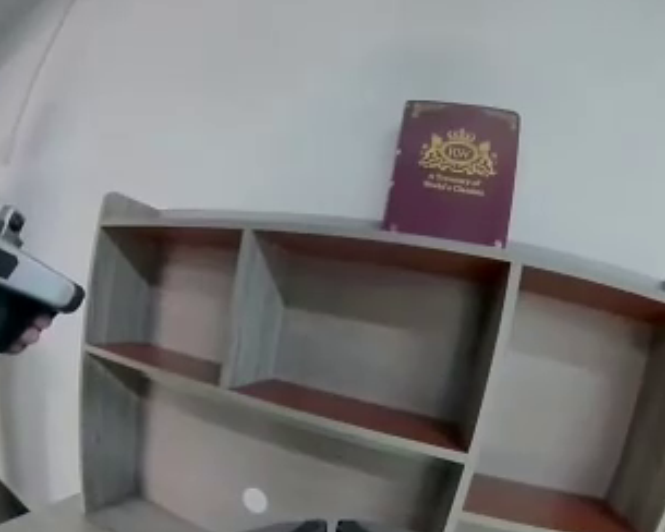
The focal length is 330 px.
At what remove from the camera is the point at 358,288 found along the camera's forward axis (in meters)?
0.49

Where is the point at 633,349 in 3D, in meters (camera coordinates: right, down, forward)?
(0.422, 0.087, 0.355)

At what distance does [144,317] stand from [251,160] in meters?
0.36

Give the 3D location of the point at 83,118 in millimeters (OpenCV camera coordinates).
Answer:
(-692, -464, 831)

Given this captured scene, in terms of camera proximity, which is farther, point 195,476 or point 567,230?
point 195,476

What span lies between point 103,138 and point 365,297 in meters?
0.79

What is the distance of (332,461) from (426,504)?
163mm

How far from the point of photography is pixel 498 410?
389mm

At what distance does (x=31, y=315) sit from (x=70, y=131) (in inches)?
36.13

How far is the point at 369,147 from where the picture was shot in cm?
53.4

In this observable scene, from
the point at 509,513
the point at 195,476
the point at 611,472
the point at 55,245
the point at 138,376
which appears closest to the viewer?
the point at 509,513

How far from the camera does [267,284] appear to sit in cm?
46.2

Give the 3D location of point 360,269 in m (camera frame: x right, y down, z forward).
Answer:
(0.042, 0.004, 0.496)

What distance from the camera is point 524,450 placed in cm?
36.5

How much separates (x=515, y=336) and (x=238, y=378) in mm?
380

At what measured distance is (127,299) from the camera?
0.57 m

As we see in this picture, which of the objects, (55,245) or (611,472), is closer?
(611,472)

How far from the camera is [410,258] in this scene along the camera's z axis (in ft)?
1.35

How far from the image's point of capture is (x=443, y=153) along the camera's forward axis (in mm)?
439

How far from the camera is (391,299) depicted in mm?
475

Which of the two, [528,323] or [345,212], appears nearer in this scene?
[528,323]

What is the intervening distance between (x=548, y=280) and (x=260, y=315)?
36.5cm

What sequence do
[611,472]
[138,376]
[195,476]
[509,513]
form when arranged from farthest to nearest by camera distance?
[138,376], [195,476], [611,472], [509,513]
